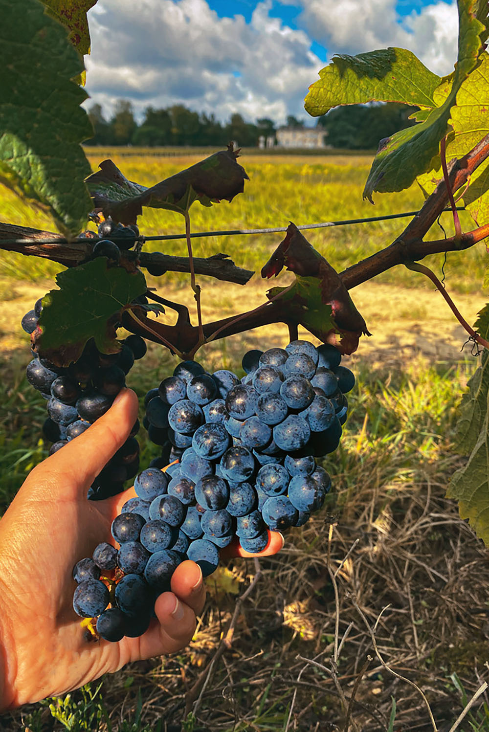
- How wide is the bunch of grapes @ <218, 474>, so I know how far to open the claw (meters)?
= 0.091
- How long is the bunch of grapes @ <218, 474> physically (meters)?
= 0.179
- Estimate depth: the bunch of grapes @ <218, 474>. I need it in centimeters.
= 31.3
